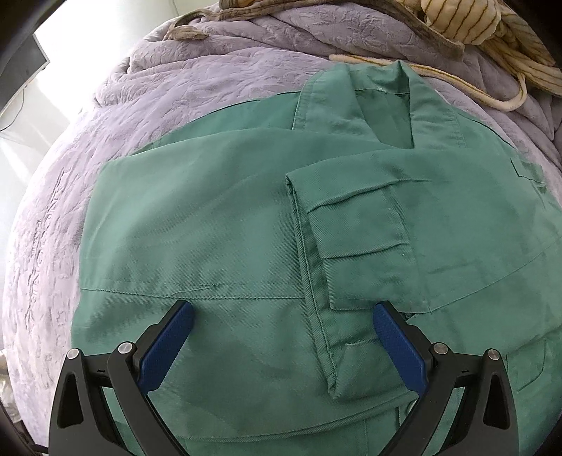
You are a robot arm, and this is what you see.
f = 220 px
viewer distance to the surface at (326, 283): 11 centimeters
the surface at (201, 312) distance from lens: 11 centimeters
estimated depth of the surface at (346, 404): 9 centimeters
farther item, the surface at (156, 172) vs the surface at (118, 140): the surface at (118, 140)
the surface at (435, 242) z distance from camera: 12 centimeters
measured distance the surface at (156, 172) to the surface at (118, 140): 13 centimeters
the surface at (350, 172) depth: 13 centimeters
